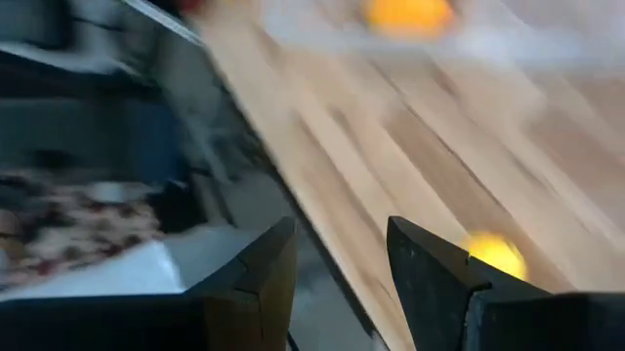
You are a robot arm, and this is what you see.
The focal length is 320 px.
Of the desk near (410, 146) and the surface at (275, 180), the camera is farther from the surface at (275, 180).
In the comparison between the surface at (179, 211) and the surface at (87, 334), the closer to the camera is the surface at (87, 334).
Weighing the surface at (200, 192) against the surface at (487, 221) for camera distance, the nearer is the surface at (487, 221).
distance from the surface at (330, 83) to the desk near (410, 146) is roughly 14.3 cm
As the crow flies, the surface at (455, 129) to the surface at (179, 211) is 212.0 cm.
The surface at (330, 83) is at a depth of 41.9 cm.
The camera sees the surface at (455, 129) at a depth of 31.7 cm.
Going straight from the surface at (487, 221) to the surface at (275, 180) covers 31.9 cm.
